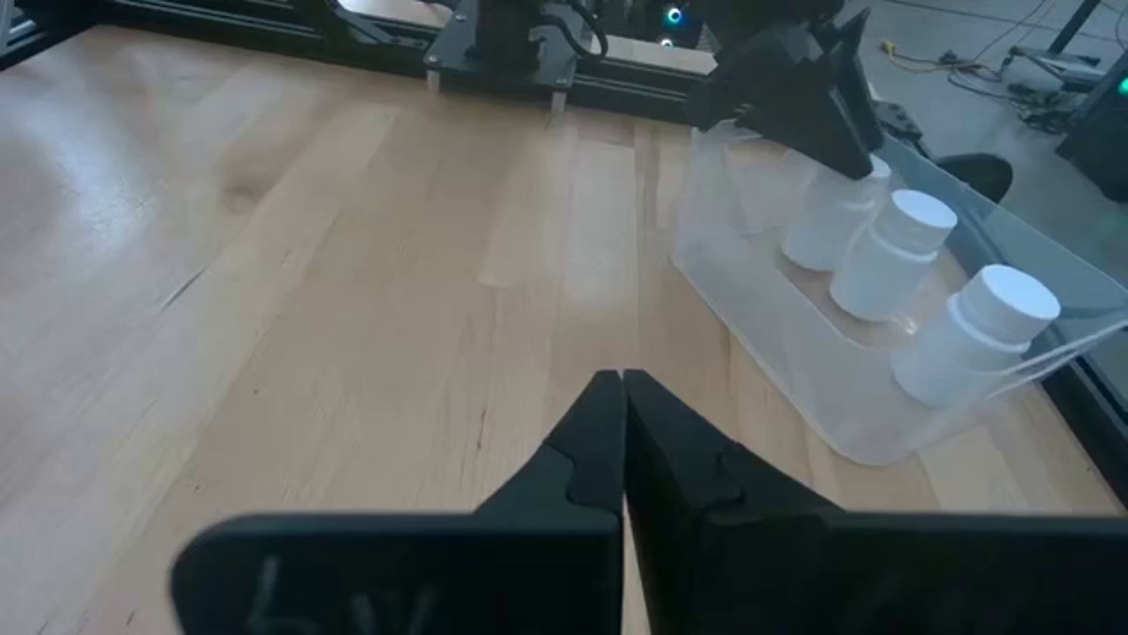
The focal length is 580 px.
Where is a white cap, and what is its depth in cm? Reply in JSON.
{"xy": [913, 223], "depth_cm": 30.3}
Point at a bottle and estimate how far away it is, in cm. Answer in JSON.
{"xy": [890, 256], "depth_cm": 31.5}
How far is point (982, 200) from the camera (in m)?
0.31
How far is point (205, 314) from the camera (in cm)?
28.6
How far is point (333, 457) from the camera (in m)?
0.24
